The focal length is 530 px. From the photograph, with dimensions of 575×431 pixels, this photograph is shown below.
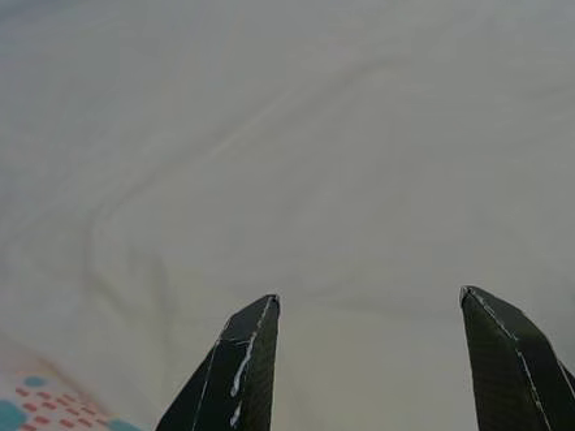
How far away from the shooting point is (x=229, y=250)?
1.365 feet

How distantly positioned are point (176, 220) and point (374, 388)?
0.711ft

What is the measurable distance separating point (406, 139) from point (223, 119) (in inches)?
6.91

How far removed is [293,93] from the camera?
510 millimetres

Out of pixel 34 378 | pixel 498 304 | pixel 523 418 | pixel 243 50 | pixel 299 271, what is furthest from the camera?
pixel 243 50

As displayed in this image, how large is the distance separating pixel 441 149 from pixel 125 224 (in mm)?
269

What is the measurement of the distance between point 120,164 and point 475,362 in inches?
17.76

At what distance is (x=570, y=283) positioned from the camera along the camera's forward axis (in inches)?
13.00

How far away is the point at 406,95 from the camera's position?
473 mm

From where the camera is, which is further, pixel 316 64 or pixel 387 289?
pixel 316 64

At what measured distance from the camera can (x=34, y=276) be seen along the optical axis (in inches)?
17.64

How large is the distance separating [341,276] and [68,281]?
219mm

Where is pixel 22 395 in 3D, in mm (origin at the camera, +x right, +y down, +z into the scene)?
(-141, 96, 295)

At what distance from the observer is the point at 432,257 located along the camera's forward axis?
0.368m

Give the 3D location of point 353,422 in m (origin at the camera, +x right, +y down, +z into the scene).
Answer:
(0.039, 0.123, 0.313)

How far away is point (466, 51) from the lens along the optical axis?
0.488 m

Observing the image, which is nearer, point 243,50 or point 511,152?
point 511,152

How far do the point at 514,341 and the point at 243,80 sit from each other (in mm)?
488

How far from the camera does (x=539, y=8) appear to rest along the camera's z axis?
502 millimetres

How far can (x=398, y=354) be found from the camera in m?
0.330

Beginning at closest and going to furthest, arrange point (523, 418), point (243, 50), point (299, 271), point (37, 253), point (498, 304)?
1. point (523, 418)
2. point (498, 304)
3. point (299, 271)
4. point (37, 253)
5. point (243, 50)

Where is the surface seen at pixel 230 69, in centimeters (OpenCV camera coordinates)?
(-5.7, -14.9, 55.3)
